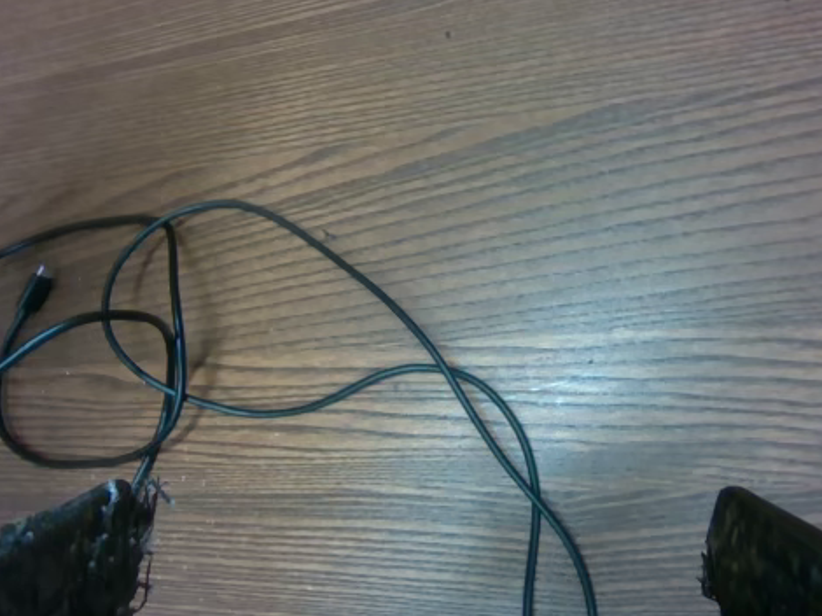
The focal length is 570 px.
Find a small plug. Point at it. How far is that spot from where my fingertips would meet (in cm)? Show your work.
Where the fingertips would meet: at (434, 514), depth ≈ 9.5 cm
Small plug: at (39, 287), depth ≈ 35.2 cm
Forward = object depth - fingertip depth = 35.2 - 9.5 = 25.7 cm
Right of the fingertips ≈ -24.8 cm
Down from the fingertips ≈ -4.6 cm
Distance = √(forward² + right² + down²) = √(25.7² + (-24.8)² + (-4.6)²) = 36.0 cm
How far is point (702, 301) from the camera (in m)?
0.263
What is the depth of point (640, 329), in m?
0.266
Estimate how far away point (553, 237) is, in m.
0.287
